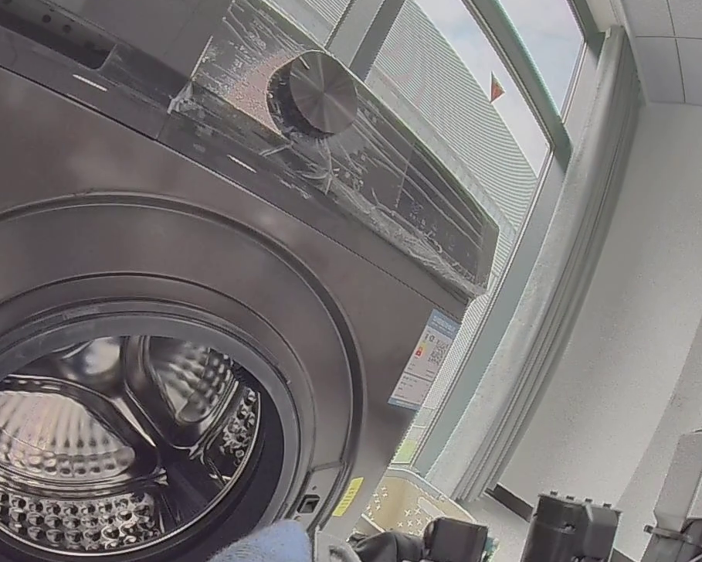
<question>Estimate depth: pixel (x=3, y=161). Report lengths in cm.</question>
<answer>It's roughly 16.2 centimetres from the lens.</answer>
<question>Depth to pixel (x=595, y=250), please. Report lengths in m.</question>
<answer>About 2.032 metres from the camera.</answer>
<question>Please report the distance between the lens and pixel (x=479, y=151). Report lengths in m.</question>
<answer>It's about 1.605 metres away.</answer>
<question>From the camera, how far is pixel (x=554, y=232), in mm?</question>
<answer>Approximately 1811 millimetres.</answer>
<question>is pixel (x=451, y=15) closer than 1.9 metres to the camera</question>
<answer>Yes.</answer>
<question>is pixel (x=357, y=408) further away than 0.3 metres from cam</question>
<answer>Yes.</answer>
